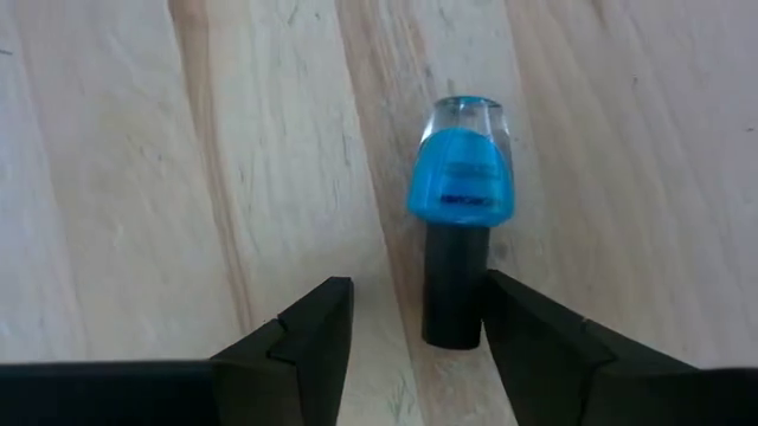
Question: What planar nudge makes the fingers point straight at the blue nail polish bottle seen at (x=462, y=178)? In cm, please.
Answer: Shift 0.9 cm to the right and 3.3 cm up.

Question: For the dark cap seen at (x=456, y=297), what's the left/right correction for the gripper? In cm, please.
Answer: Around 0.9 cm to the right.

